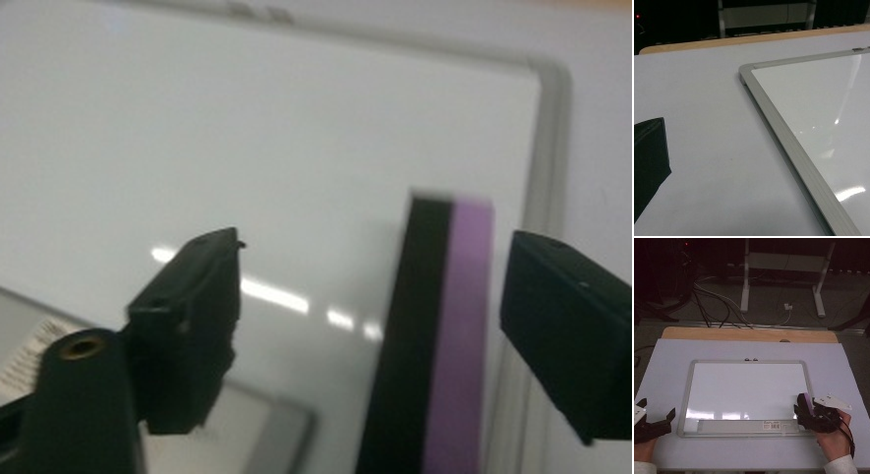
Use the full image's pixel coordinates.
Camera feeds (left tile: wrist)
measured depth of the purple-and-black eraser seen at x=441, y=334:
115 millimeters.
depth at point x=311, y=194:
217 millimeters.
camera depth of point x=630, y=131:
242 millimeters.
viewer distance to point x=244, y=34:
305 millimeters.
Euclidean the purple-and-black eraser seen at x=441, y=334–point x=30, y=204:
215 millimeters.
